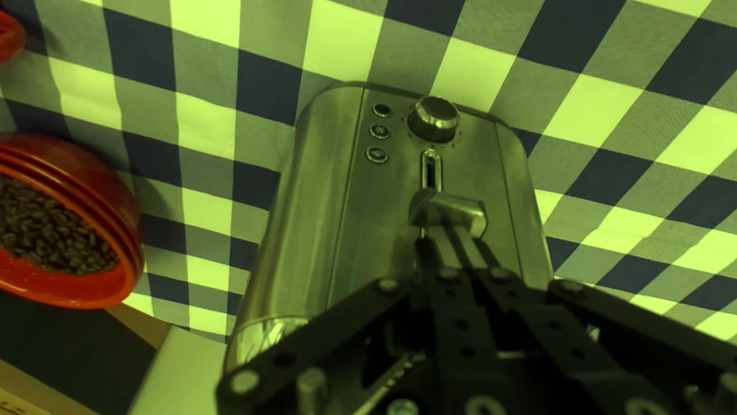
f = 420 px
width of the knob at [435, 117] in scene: 1.0 in
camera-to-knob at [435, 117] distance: 8.9 in
